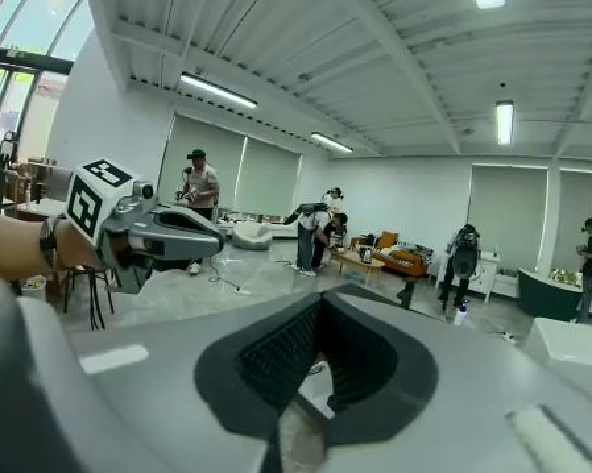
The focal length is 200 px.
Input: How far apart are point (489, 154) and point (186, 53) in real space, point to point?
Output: 5.19 metres
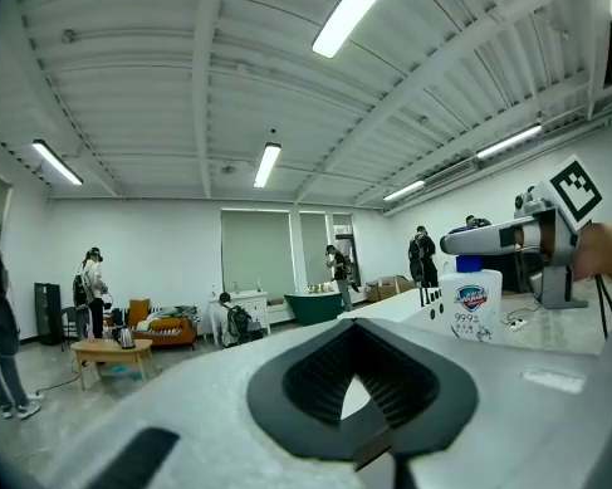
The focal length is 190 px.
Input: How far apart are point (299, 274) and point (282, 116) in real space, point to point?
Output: 3.34 metres
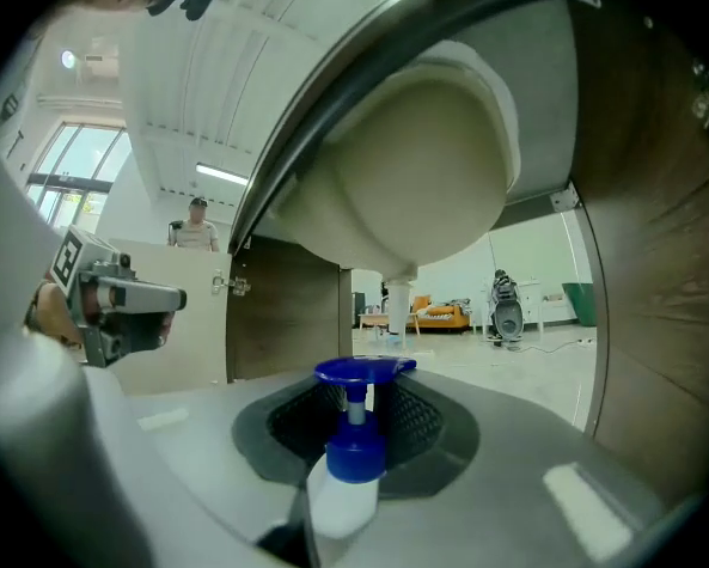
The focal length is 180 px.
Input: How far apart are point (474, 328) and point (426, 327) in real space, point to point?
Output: 0.92 metres
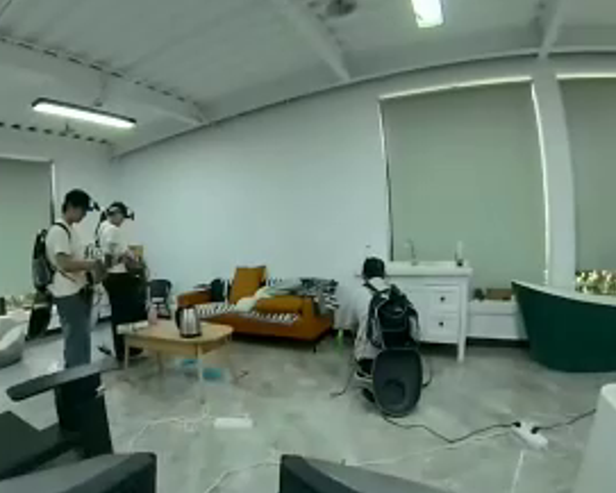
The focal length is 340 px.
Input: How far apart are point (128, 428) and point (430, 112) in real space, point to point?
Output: 3.98 metres
